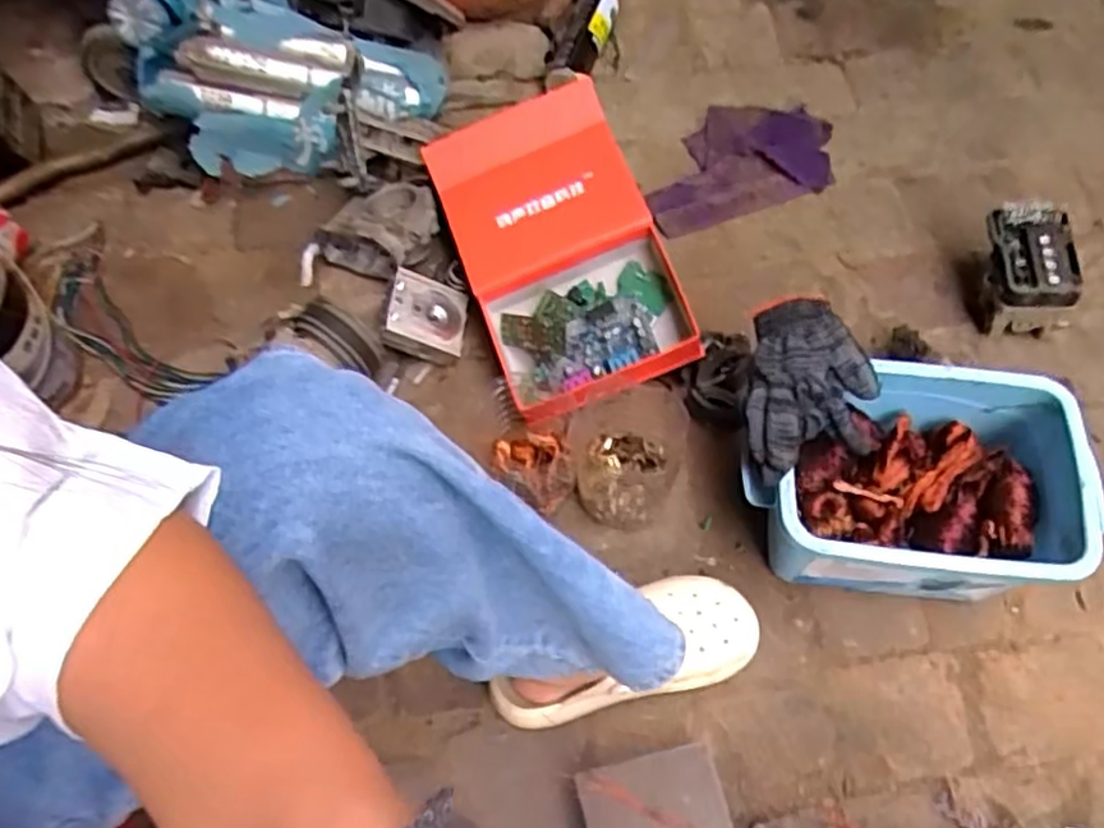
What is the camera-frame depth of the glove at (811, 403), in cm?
74.5
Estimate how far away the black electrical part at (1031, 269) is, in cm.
90.2
